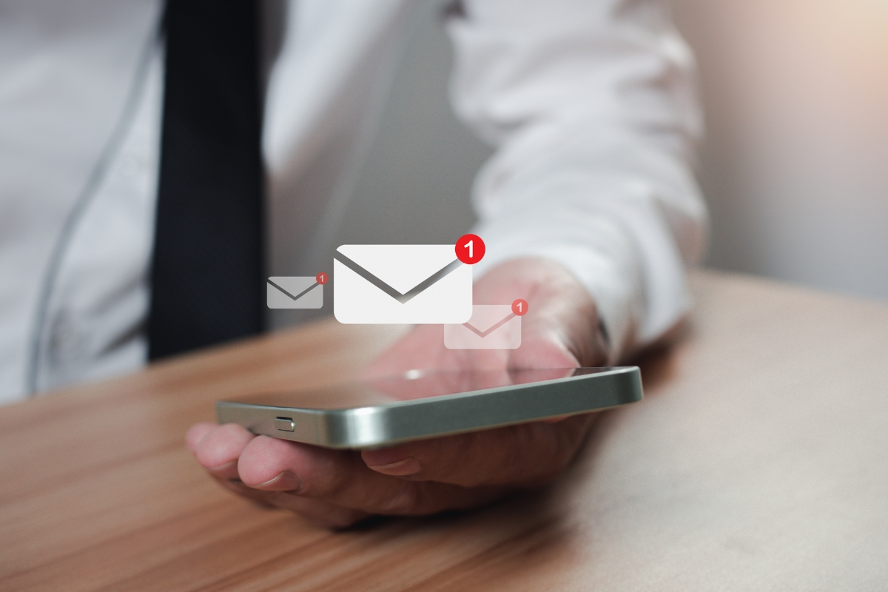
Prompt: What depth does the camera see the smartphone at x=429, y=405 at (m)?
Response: ~0.316 m

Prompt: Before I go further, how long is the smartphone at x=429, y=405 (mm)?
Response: ~132 mm

